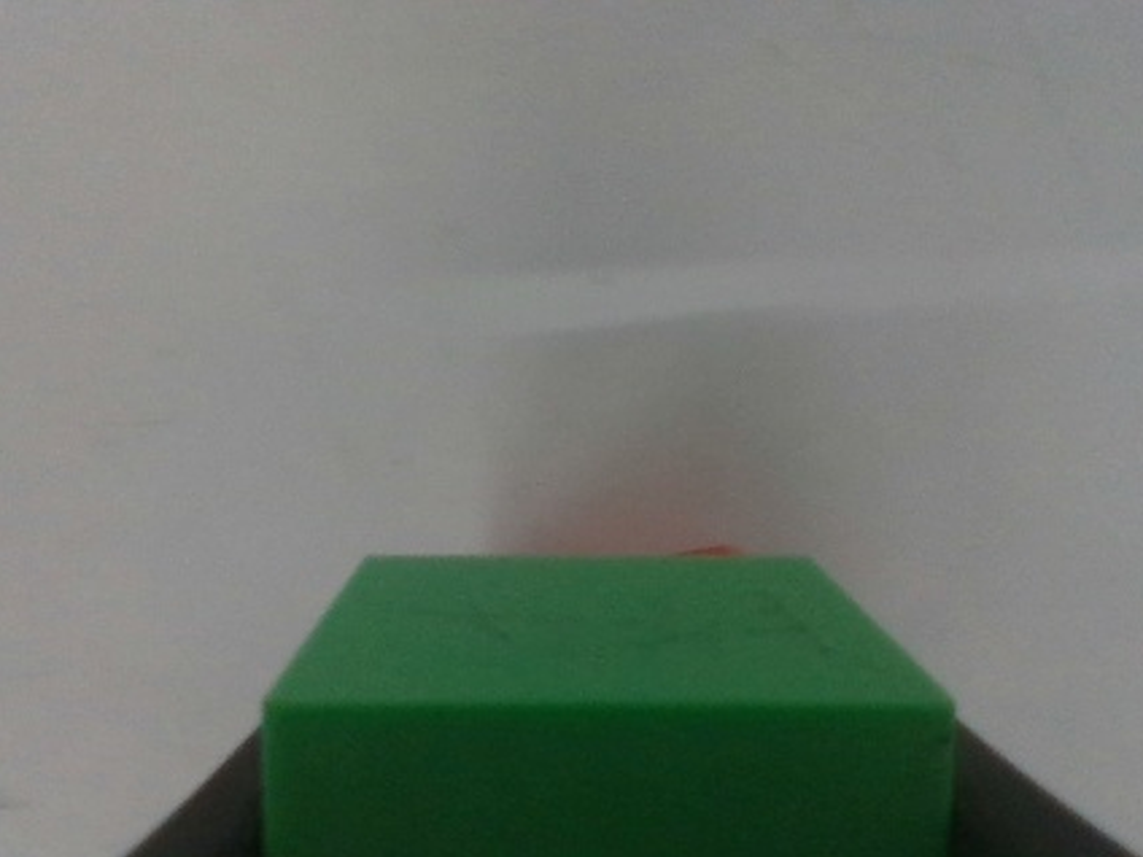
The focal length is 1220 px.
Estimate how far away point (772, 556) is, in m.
0.24
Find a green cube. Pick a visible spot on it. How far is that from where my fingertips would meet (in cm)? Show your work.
Where the fingertips would meet: pixel (598, 801), depth ~ 11.9 cm
Green cube: pixel (607, 753), depth ~ 10.2 cm
Forward = object depth - fingertip depth = 10.2 - 11.9 = -1.7 cm
Right of the fingertips ~ 0.0 cm
Down from the fingertips ~ -0.9 cm
Total distance = sqrt(forward**2 + right**2 + down**2) = sqrt((-1.7)**2 + 0.0**2 + (-0.9)**2) = 1.9 cm
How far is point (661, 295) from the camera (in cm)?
24.1
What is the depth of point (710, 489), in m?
0.24
